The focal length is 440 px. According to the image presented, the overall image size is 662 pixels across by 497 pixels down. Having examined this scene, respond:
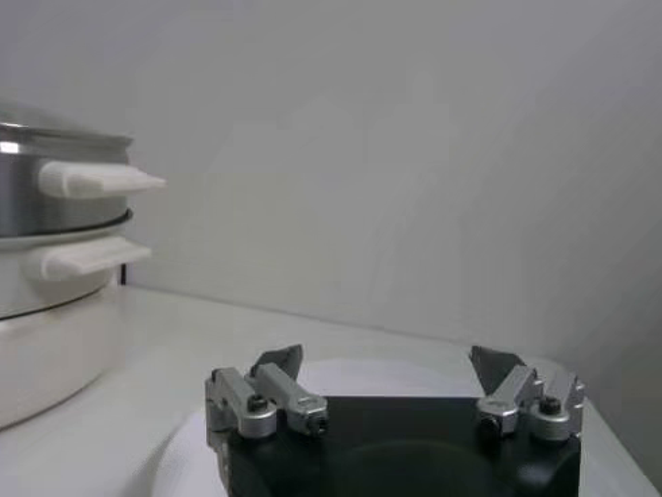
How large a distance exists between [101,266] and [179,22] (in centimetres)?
42.3

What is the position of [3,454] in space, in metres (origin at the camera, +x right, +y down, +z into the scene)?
(-0.226, 0.143, 0.324)

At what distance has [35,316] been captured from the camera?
340 millimetres

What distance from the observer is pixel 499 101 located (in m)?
0.542

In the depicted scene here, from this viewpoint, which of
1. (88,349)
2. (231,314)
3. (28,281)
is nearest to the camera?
(28,281)

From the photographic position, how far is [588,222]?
54.5 centimetres

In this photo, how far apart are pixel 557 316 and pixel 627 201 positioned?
0.173 meters

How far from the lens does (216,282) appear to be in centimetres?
65.8

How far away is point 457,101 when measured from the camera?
552 millimetres

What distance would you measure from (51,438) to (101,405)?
1.85 inches

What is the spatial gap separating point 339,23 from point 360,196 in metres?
0.226

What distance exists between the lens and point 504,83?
0.536 meters

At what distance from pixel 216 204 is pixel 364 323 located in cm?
26.9

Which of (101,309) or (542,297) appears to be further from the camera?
(542,297)

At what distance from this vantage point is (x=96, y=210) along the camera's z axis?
0.373m

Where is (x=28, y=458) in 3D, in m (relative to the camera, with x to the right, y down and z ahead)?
(-0.208, 0.145, 0.322)

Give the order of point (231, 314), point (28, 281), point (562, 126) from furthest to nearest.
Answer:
1. point (231, 314)
2. point (562, 126)
3. point (28, 281)

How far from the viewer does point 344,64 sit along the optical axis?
58.5 centimetres

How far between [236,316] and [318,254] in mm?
140

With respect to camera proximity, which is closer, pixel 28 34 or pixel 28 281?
pixel 28 281

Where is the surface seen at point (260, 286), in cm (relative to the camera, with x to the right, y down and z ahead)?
(-9.9, 5.5, 64.7)

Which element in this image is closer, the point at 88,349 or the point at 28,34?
the point at 88,349

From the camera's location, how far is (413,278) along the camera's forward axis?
0.603m
